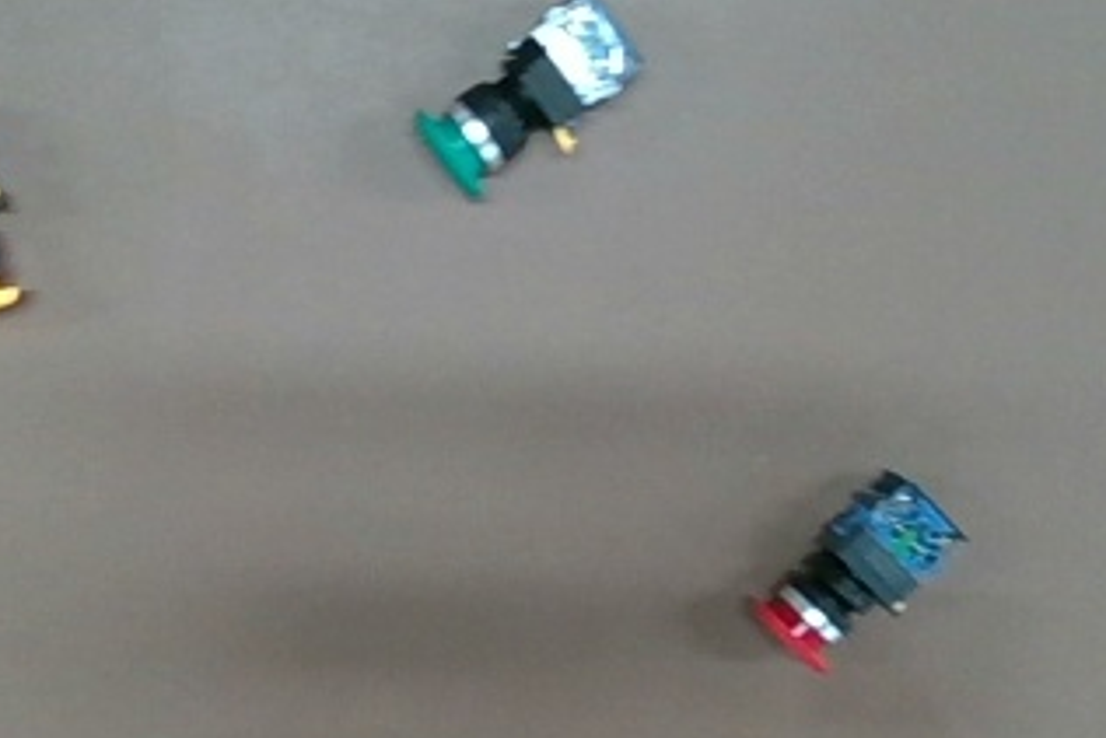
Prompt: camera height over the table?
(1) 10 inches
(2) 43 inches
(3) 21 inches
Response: 3

